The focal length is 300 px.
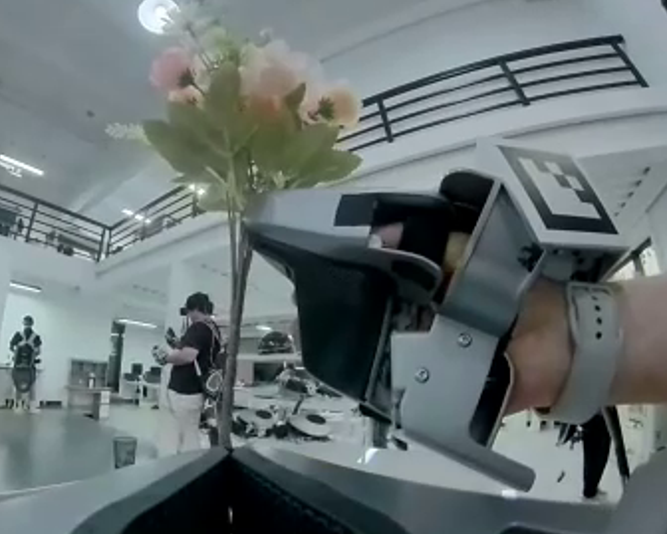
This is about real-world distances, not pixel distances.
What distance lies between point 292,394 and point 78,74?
19.159 feet

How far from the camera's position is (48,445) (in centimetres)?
179.0

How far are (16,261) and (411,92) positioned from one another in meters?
5.441

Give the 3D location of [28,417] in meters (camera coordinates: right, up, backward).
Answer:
(-4.075, -2.103, -2.382)

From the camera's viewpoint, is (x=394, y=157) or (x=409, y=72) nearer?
(x=394, y=157)

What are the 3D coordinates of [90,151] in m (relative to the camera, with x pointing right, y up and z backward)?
(-4.807, 2.653, -4.747)

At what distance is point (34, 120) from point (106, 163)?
1778 mm

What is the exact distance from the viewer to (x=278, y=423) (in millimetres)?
2540

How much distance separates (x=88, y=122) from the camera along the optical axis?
13.774ft

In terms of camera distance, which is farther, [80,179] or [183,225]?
[80,179]

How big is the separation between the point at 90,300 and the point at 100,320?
443 mm

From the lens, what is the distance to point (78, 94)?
3.663 meters

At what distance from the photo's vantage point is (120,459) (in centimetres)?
180.5

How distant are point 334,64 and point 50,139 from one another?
5.565 metres

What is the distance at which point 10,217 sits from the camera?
286.9cm

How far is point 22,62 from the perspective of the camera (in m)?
2.716

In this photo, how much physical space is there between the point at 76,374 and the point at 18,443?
2.707 meters

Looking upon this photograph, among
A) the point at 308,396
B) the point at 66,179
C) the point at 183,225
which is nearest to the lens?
the point at 308,396

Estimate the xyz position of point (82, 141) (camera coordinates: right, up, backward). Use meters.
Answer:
(-4.788, 2.793, -4.485)

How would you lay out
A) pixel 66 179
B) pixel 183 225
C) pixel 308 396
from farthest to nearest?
pixel 66 179
pixel 183 225
pixel 308 396

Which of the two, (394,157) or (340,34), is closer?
(394,157)

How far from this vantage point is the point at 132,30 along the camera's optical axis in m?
3.205

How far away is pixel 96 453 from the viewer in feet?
6.646
